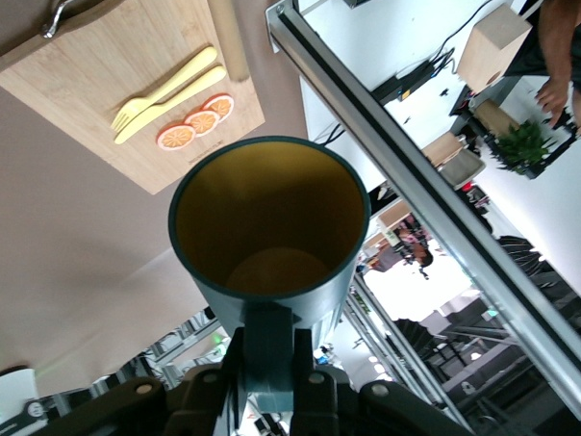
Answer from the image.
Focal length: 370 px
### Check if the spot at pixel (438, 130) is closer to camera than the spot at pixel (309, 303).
no

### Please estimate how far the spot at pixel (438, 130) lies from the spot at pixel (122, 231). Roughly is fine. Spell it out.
one hundred twenty-eight centimetres

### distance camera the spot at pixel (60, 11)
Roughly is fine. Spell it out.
thirty-four centimetres

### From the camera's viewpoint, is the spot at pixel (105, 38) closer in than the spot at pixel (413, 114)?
yes

